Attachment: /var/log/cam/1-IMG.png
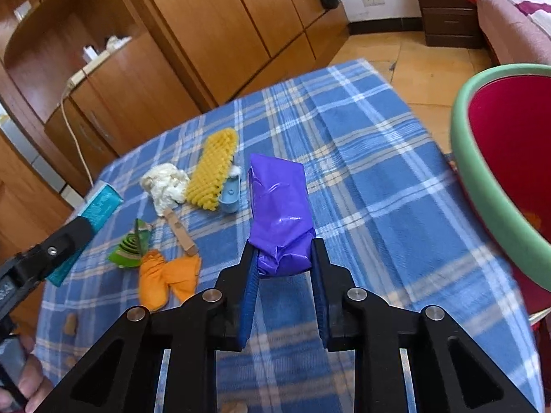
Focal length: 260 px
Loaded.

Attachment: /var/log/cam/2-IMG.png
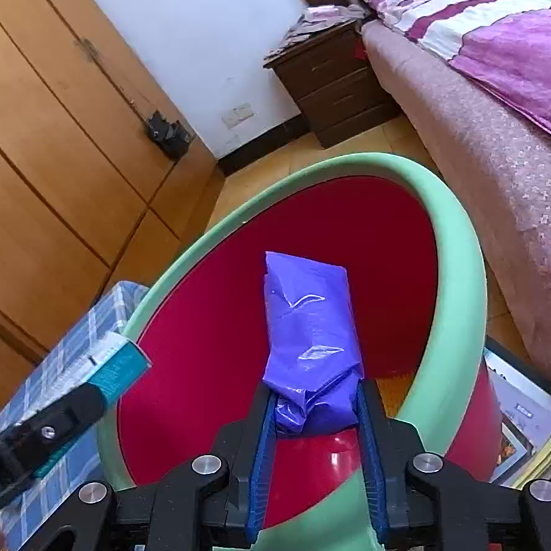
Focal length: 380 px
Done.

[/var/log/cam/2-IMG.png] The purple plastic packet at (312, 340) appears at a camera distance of 12.7 cm.
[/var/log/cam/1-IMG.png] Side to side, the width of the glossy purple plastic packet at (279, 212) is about 3.1 cm.
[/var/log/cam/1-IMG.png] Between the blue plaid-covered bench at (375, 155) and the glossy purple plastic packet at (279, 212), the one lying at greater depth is the blue plaid-covered bench.
